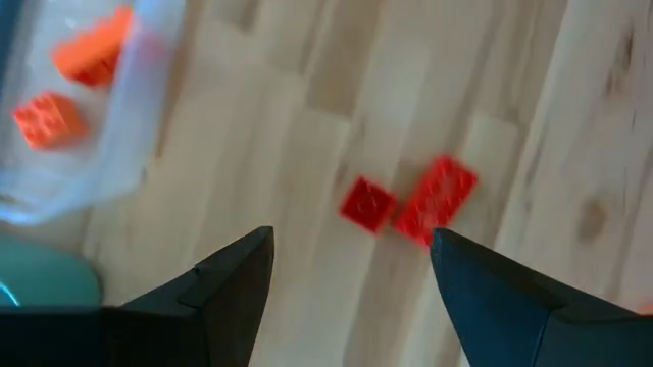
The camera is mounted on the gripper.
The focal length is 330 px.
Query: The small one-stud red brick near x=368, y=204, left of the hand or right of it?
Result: right
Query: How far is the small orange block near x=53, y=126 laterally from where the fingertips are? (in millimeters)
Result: left 209 millimeters
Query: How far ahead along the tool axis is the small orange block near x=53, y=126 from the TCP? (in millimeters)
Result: 138 millimeters
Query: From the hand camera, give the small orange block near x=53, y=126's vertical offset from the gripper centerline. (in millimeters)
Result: up 16 millimeters
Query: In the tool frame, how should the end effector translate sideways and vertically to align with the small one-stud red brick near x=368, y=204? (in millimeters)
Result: right 18 millimeters and down 36 millimeters
